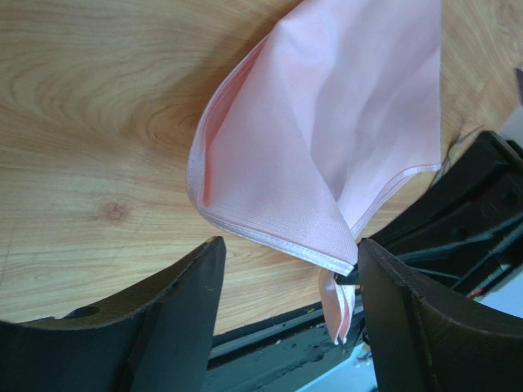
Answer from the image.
sideways offset of the pink napkin near column 317, row 135 from fingertips - 18 millimeters to the right
